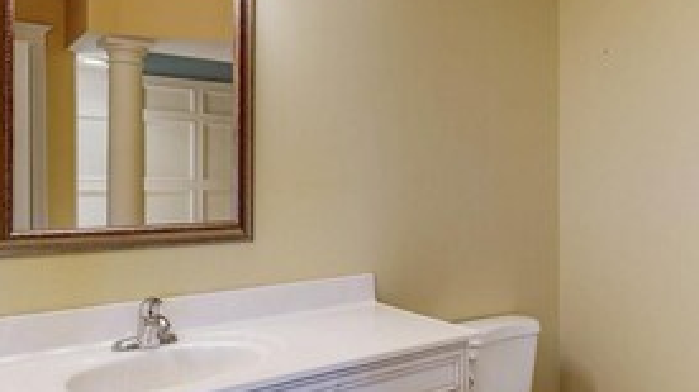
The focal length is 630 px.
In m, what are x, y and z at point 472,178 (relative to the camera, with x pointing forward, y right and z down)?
(2.47, 0.51, -0.07)

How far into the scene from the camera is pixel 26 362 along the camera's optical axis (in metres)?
1.66

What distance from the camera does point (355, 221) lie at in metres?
2.21

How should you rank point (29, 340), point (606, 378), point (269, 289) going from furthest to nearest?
point (606, 378)
point (269, 289)
point (29, 340)

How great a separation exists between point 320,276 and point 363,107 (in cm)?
60

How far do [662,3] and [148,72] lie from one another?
1.86m

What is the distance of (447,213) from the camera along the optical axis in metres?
2.41

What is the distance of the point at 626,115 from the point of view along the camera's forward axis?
2.42 m

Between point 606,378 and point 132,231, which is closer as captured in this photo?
point 132,231

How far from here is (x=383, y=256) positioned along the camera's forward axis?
7.42 feet

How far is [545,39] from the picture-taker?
8.79 ft

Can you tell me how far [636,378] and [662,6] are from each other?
1494 millimetres

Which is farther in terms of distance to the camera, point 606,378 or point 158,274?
point 606,378

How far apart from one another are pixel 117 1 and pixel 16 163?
51cm

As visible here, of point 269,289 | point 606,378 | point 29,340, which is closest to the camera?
point 29,340

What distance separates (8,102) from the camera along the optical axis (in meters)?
1.71

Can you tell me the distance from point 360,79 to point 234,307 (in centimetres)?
86

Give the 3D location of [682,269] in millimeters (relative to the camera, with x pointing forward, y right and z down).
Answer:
(2226, 1288, 283)

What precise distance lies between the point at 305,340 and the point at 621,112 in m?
1.59

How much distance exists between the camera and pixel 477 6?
8.08 ft

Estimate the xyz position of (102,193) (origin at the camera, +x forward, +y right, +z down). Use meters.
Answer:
(1.84, -0.64, -0.01)

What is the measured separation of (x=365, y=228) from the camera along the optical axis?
2.23 m
